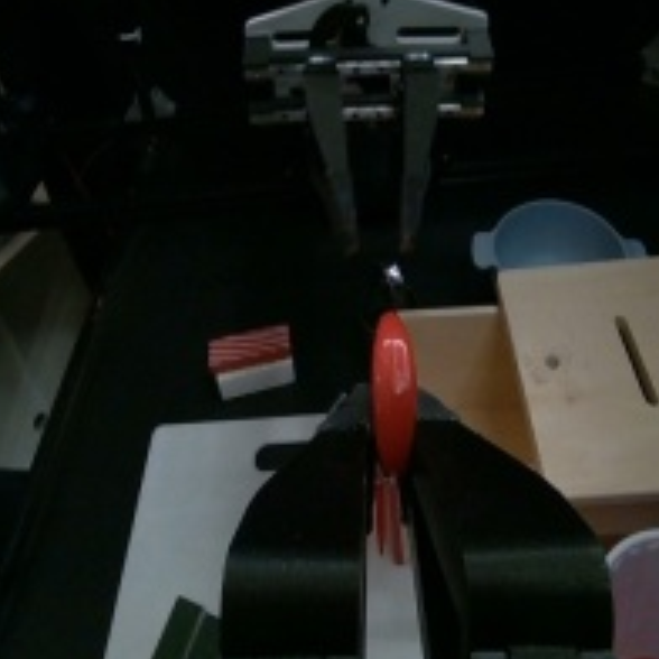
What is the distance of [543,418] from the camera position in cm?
32.7

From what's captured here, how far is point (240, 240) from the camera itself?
0.619m

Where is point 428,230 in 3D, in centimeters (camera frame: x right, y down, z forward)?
(11.3, -8.5, 60.1)

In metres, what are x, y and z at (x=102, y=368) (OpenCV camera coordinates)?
(-0.227, 0.029, 0.528)

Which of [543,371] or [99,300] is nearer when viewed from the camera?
[543,371]

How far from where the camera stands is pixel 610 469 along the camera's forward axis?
303 millimetres

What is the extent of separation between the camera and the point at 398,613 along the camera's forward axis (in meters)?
0.370

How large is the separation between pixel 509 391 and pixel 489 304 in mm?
102

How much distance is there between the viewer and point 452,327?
1.376 ft

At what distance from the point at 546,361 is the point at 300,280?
28.9cm

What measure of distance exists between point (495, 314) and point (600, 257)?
18.7cm

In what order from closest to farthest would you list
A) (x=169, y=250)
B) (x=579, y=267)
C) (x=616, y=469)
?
(x=616, y=469)
(x=579, y=267)
(x=169, y=250)

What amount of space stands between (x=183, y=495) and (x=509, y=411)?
283mm

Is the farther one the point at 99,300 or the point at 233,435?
the point at 99,300

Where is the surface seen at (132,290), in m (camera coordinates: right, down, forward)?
(-0.218, -0.032, 0.588)

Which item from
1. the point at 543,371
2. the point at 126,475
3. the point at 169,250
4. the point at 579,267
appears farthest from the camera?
the point at 169,250

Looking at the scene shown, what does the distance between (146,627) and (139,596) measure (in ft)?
0.065

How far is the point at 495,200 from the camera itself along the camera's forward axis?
625 millimetres

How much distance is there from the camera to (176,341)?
53.9 cm

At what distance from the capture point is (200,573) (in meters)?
0.399

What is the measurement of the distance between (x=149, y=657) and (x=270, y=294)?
28.9 centimetres

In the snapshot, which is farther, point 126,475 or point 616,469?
point 126,475

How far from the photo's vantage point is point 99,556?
416 mm
